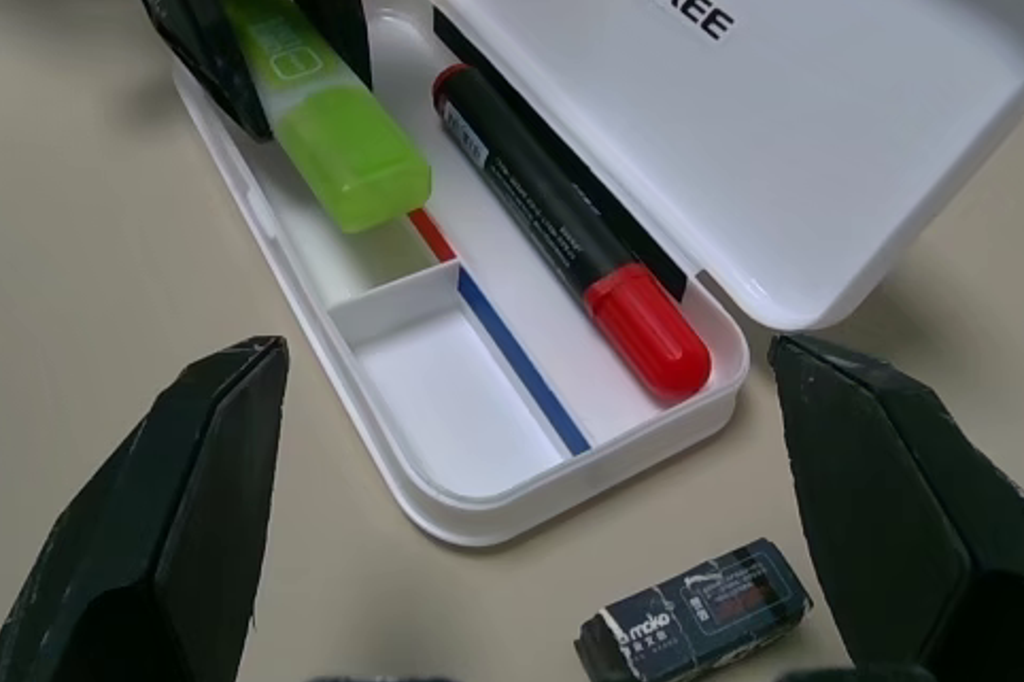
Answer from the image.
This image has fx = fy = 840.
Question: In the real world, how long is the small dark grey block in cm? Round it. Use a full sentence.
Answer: A ruler laid along the small dark grey block would read about 4 cm.

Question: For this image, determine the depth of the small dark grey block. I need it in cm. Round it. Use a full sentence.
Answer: The small dark grey block has a depth from the camera of 15 cm.

